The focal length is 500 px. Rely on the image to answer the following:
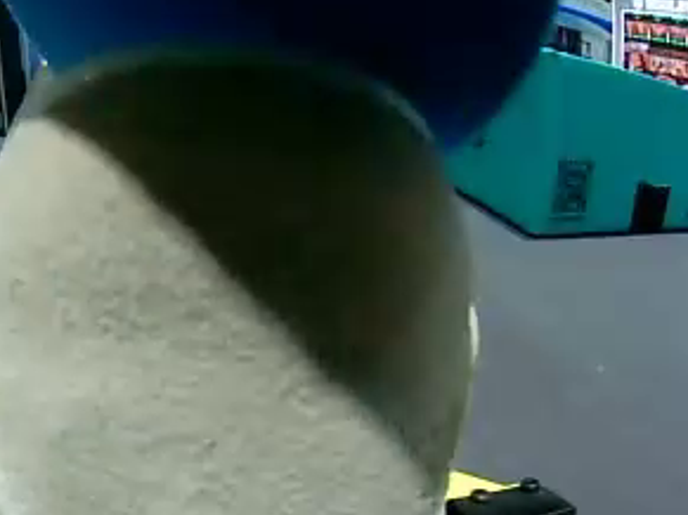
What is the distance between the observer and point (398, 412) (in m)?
0.056

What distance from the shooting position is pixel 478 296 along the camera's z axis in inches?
10.88

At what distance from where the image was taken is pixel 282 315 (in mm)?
49

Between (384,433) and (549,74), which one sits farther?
(549,74)

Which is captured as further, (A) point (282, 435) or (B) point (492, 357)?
(B) point (492, 357)

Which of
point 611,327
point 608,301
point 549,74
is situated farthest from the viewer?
point 549,74

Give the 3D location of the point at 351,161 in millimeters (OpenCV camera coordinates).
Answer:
(1, -10, 53)

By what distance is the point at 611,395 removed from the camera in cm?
19.7

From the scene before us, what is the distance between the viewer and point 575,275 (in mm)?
314

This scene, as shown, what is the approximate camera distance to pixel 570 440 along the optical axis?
0.170 meters

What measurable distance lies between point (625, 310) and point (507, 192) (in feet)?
0.516

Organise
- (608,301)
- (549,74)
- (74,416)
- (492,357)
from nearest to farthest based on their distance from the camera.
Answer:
(74,416) < (492,357) < (608,301) < (549,74)

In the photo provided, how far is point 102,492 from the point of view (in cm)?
4.4

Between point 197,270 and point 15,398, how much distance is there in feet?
0.079

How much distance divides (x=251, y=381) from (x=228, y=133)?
2.5 cm

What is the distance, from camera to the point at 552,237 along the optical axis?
380 mm

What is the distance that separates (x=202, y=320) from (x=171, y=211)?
0.036ft

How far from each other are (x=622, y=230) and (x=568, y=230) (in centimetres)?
7.5

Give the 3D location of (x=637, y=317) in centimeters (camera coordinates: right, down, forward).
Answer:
(18.0, 3.2, 26.4)

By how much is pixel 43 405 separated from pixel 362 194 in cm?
4.0

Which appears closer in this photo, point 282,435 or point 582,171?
point 282,435

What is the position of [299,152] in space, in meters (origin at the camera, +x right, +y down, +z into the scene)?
(-0.004, -0.011, 0.051)

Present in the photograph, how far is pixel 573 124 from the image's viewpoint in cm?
34.4
